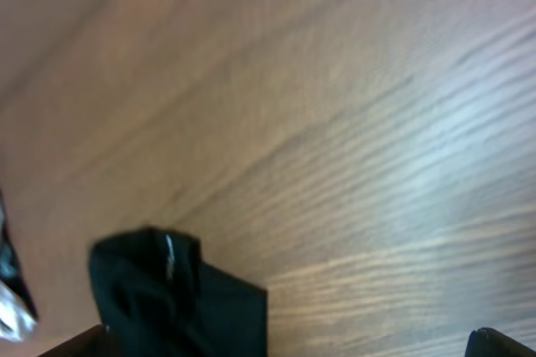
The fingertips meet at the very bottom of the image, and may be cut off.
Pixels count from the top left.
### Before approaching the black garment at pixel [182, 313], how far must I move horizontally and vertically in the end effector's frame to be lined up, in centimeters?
12.3 centimeters left; 20.9 centimeters down

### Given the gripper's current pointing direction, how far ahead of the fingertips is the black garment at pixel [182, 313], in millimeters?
about 261 millimeters

